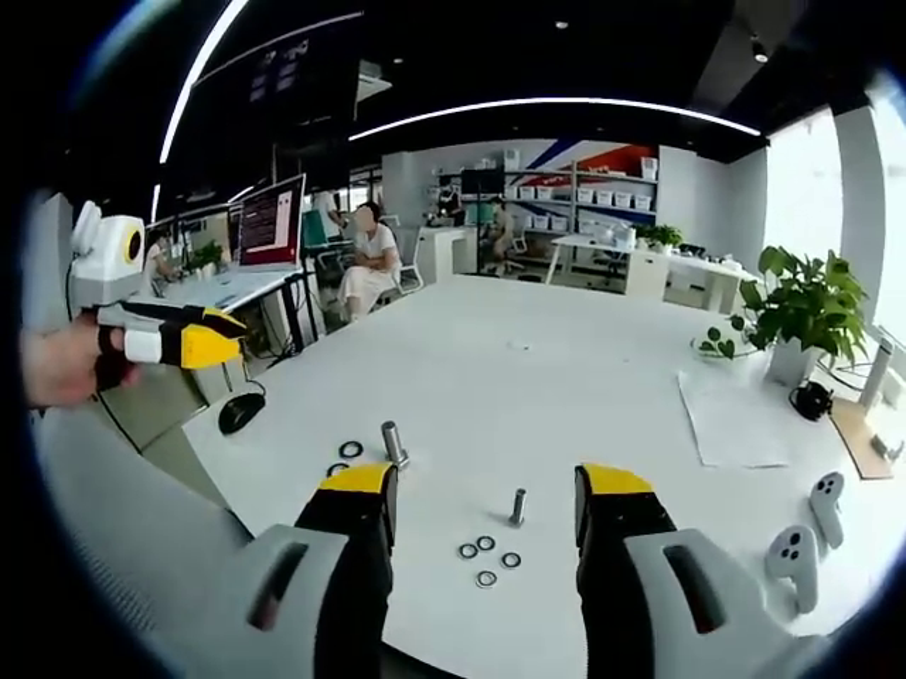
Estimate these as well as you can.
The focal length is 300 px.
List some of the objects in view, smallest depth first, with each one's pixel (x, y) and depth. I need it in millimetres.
silver metal bolt: [515, 519], 270 mm
silver metal bolt: [395, 453], 339 mm
black computer mouse: [239, 410], 390 mm
computer monitor: [271, 217], 636 mm

